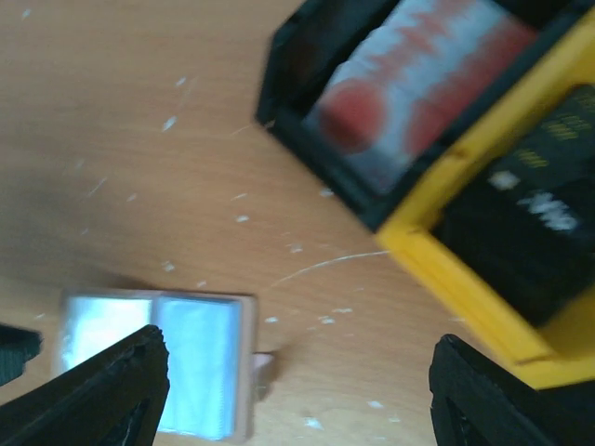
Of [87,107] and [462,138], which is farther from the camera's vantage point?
[87,107]

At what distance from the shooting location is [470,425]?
77mm

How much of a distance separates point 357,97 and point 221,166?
118mm

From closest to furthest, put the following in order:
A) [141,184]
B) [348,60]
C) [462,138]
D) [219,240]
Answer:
[462,138], [348,60], [219,240], [141,184]

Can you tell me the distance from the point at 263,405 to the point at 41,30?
0.410 m

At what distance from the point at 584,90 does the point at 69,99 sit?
0.414 meters

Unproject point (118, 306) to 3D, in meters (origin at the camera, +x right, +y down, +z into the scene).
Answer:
(-0.138, 0.066, 0.279)

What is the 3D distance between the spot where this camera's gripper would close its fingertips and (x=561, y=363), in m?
0.156

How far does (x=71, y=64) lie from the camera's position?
1.131 ft

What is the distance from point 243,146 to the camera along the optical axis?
0.292 m

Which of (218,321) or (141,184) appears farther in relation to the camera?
(141,184)

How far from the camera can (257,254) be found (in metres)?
0.277

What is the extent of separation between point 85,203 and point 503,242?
332mm

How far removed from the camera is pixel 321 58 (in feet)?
0.833

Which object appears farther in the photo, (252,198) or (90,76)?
(90,76)

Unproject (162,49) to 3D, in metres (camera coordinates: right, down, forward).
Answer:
(-0.121, -0.154, 0.323)

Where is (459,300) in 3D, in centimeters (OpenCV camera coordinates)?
(9.2, 4.5, 20.6)

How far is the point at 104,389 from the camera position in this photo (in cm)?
6.8

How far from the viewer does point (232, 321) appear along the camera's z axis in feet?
0.878

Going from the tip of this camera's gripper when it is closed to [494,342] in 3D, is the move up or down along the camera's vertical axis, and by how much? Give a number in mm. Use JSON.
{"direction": "down", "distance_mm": 35}

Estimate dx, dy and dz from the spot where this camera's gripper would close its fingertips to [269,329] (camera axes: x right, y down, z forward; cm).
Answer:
(-2.2, 4.7, 17.2)

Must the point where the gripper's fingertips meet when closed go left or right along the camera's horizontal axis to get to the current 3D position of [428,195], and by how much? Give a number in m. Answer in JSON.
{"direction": "right", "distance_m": 0.067}

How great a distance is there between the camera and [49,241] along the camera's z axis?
0.323 m

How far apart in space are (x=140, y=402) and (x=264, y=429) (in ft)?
0.678

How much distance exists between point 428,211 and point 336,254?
78 mm

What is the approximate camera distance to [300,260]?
269 millimetres

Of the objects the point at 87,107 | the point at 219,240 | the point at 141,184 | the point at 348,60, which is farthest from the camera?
the point at 87,107
